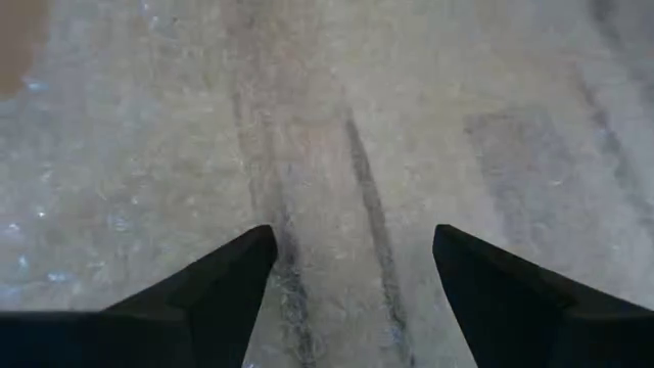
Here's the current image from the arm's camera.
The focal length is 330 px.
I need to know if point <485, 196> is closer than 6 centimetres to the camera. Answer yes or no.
no
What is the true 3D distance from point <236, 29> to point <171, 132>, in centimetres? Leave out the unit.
5.0
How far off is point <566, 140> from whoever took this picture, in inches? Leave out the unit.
5.5
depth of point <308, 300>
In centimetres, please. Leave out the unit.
11.1
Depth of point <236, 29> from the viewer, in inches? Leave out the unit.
5.2
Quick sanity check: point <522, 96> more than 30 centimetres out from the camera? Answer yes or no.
no
